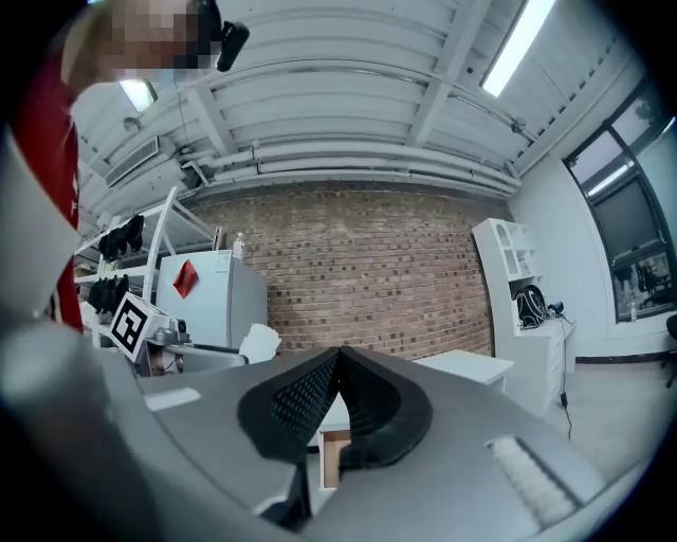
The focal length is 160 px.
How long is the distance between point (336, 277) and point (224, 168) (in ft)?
5.280

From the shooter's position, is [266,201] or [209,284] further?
[266,201]

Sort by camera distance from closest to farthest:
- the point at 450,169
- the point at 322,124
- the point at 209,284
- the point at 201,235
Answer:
the point at 209,284, the point at 201,235, the point at 322,124, the point at 450,169

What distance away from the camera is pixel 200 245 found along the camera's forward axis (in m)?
1.211

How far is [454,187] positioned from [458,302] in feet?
4.729

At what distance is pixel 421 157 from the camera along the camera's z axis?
47.75 inches

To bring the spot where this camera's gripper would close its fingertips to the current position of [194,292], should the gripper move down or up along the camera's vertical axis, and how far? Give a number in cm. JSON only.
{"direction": "down", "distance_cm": 6.2}

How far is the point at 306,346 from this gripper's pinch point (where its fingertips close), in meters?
1.181

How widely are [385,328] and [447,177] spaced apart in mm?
1799

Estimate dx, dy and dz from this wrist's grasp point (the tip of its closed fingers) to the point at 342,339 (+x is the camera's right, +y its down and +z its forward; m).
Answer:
(0.017, 0.486, 1.049)

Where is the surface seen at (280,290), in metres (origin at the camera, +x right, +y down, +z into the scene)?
(-0.481, 0.177, 1.229)

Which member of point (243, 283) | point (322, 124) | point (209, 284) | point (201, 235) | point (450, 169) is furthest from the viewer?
point (450, 169)

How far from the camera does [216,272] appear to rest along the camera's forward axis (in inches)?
24.88

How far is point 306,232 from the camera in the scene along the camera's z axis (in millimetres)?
1375

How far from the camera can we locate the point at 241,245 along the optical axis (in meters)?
0.884

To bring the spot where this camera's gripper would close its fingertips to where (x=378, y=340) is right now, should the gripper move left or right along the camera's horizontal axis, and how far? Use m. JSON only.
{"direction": "right", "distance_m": 0.297}

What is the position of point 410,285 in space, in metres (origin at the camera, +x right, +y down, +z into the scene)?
(0.599, 0.144, 1.296)

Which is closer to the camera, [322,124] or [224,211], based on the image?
[322,124]

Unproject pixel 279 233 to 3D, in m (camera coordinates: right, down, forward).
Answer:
(-0.547, -0.315, 1.361)

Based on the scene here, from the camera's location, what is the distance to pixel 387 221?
1450 millimetres

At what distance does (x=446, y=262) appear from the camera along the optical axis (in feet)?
4.514

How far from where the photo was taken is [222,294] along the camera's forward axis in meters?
0.612

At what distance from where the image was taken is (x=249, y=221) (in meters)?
1.381

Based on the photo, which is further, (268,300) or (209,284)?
(268,300)

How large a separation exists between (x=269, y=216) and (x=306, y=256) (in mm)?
563

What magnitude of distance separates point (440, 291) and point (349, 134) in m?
1.787

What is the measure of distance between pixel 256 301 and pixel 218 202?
1.336 metres
